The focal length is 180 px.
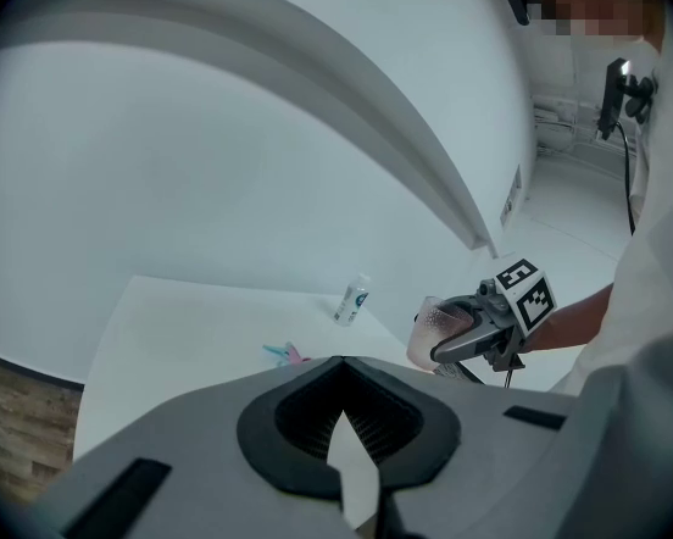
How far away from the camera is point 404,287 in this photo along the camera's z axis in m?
1.12

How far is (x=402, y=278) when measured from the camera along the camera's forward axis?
1.07 m

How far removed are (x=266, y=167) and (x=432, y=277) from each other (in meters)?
1.28

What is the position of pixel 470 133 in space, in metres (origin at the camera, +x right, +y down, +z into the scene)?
(0.596, -0.613, 0.598)

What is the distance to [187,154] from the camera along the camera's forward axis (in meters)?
0.35

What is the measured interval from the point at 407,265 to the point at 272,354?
892 millimetres

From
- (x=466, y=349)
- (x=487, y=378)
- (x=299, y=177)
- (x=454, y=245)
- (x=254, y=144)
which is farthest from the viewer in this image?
(x=487, y=378)

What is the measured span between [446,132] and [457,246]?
103.3 centimetres

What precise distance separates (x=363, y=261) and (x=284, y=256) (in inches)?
14.55

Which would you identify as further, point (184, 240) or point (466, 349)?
point (184, 240)

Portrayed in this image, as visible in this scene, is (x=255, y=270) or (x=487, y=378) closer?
(x=255, y=270)

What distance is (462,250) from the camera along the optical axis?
55.54 inches

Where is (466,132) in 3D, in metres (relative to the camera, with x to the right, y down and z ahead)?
(0.561, -0.599, 0.583)

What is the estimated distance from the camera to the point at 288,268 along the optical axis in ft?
2.13

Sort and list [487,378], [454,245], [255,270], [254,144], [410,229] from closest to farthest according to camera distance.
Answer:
[254,144], [255,270], [410,229], [454,245], [487,378]

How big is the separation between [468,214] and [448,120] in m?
0.81

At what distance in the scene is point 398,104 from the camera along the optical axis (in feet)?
1.46

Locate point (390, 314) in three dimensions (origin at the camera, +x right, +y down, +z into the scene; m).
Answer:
(0.361, 0.299, 1.179)

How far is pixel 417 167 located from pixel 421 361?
0.84m

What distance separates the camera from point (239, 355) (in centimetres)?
33.0

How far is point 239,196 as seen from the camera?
466mm

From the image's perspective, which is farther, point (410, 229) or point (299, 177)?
point (410, 229)

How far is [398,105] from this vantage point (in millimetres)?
451
